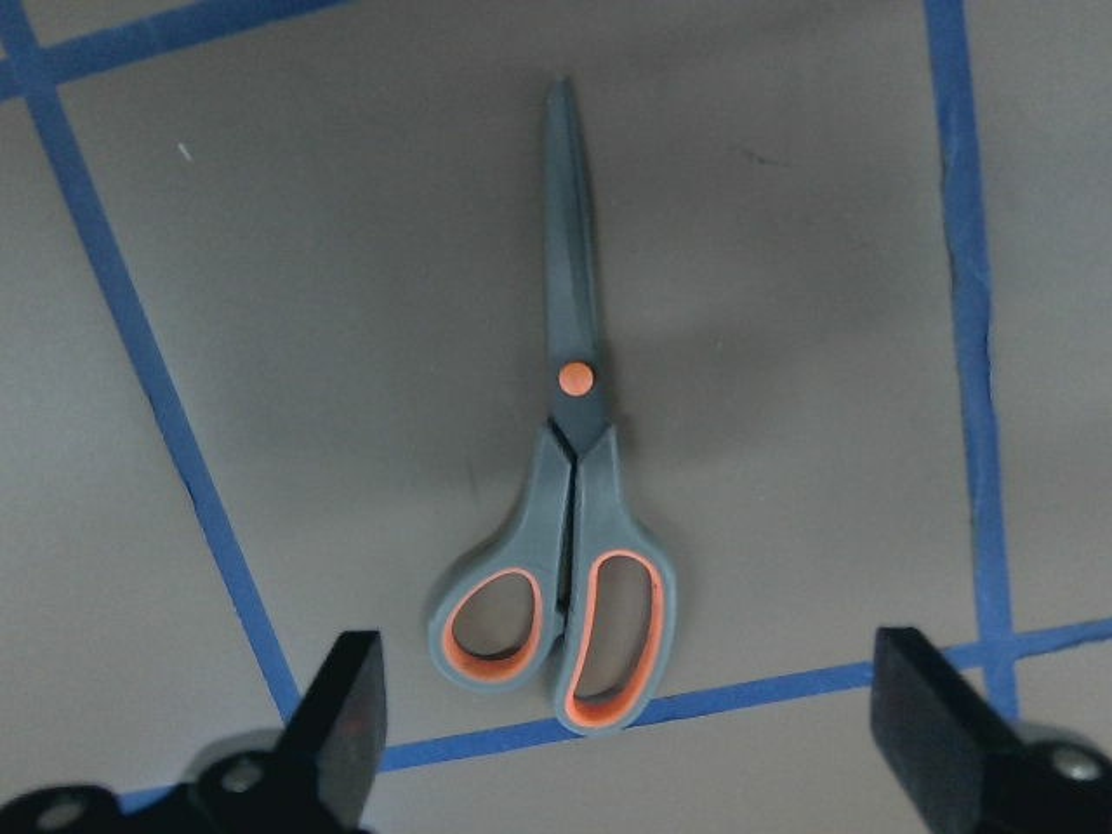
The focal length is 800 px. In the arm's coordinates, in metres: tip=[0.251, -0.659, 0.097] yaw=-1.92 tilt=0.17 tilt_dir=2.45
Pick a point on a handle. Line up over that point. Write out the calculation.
Handle: pixel (608, 534)
Going straight down, the gripper lands at: (617, 523)
Offset right in the picture ≈ -0.003 m
Offset up in the picture ≈ -0.003 m
Picture right, in the arm's axes = (cos(yaw), sin(yaw)) = (cos(-1.92), sin(-1.92)) = (-0.342, -0.940)
Picture up, in the arm's axes = (-sin(yaw), cos(yaw)) = (0.940, -0.342)
Move = offset right * picture right + offset up * picture up = -0.003 * (-0.342, -0.940) + (-0.003) * (0.940, -0.342) = (-0.002, 0.004) m
Goal = tip + move = (0.251, -0.659) + (-0.002, 0.004) = (0.249, -0.655) m
Length of the move = sqrt((-0.002)^2 + 0.004^2) = 0.004 m
Lined up already (within 0.02 m)? 0.004 < 0.02, so yes
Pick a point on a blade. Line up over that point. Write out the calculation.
Blade: pixel (569, 238)
Going straight down, the gripper lands at: (617, 523)
Offset right in the picture ≈ -0.015 m
Offset up in the picture ≈ 0.087 m
Picture right, in the arm's axes = (cos(yaw), sin(yaw)) = (cos(-1.92), sin(-1.92)) = (-0.342, -0.940)
Picture up, in the arm's axes = (-sin(yaw), cos(yaw)) = (0.940, -0.342)
Move = offset right * picture right + offset up * picture up = -0.015 * (-0.342, -0.940) + 0.087 * (0.940, -0.342) = (0.087, -0.016) m
Goal = tip + move = (0.251, -0.659) + (0.087, -0.016) = (0.338, -0.675) m
Length of the move = sqrt(0.087^2 + (-0.016)^2) = 0.088 m
Lined up already (within 0.02 m)? 0.088 >= 0.02, so no
